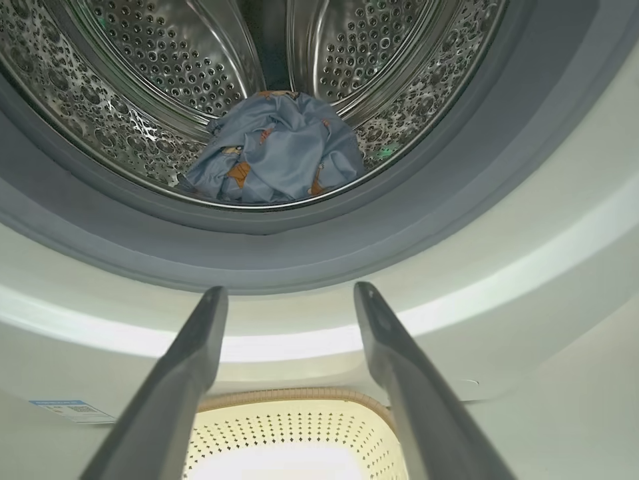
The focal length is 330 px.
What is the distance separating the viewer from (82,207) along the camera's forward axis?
0.182 metres

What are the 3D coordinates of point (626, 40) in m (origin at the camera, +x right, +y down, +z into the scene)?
(0.117, -0.076, 0.128)

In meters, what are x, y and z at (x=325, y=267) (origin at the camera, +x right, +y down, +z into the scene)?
(0.003, 0.019, 0.217)

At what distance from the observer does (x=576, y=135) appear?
0.540 ft

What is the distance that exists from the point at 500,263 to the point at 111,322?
0.957 ft

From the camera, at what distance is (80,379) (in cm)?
28.6

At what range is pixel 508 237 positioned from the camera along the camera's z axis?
0.720 ft

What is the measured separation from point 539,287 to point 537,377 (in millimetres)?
373

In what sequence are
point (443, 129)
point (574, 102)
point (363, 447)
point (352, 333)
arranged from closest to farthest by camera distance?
point (574, 102) < point (443, 129) < point (352, 333) < point (363, 447)

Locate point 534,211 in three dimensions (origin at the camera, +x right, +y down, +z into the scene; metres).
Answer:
(0.125, -0.016, 0.204)

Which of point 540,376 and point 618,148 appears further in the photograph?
point 540,376

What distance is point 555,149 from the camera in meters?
0.170

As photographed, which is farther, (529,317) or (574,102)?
(529,317)

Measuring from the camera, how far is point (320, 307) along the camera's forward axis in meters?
0.263

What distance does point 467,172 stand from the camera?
0.597 ft

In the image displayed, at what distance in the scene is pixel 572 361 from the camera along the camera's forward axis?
1.755ft

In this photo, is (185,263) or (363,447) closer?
(185,263)

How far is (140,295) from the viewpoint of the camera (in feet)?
0.741

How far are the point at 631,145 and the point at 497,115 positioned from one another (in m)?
0.069

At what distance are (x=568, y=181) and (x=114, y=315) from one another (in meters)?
0.312

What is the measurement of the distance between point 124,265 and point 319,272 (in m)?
0.127

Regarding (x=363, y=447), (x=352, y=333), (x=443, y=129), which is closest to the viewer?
(x=443, y=129)

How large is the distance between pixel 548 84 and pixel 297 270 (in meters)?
0.161
